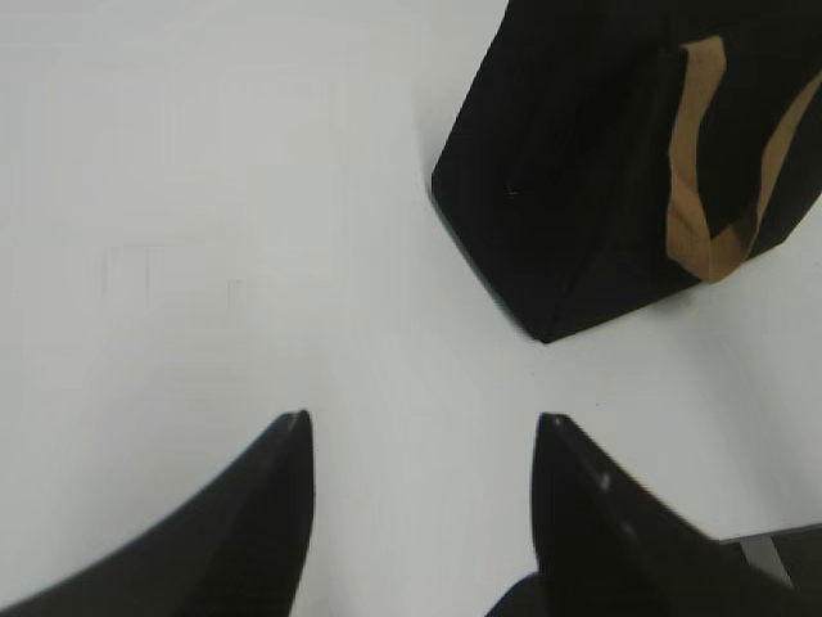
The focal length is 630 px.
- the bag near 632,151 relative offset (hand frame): 95 mm to the right; 32 mm up; 189 mm forward.
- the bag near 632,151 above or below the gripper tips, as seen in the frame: Above.
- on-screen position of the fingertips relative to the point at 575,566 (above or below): Above.
